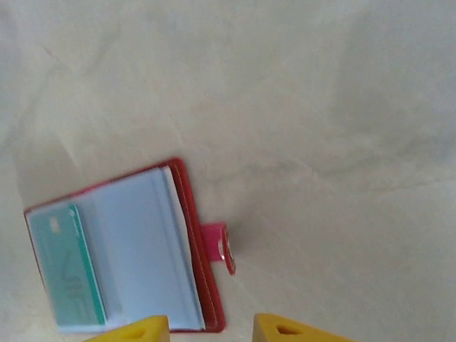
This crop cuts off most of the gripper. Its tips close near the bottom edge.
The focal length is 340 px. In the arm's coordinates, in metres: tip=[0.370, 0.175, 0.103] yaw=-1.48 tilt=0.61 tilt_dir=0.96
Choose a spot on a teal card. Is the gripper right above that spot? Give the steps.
Teal card: at (57, 235)
Going straight down, the gripper lands at: (293, 262)
Offset right in the image ≈ -0.165 m
Offset up in the image ≈ 0.004 m
Image right, in the arm's axes = (cos(yaw), sin(yaw)) = (cos(-1.48), sin(-1.48)) = (0.091, -0.996)
Image up, in the arm's axes = (-sin(yaw), cos(yaw)) = (0.996, 0.091)
Move = offset right × image right + offset up × image up = -0.165 × (0.091, -0.996) + 0.004 × (0.996, 0.091) = (-0.011, 0.165) m
Goal = tip + move = (0.370, 0.175) + (-0.011, 0.165) = (0.359, 0.340) m
Length of the move = √((-0.011)² + 0.165²) = 0.165 m
Lined up (within 0.02 m)? 0.165 ≥ 0.02, so no
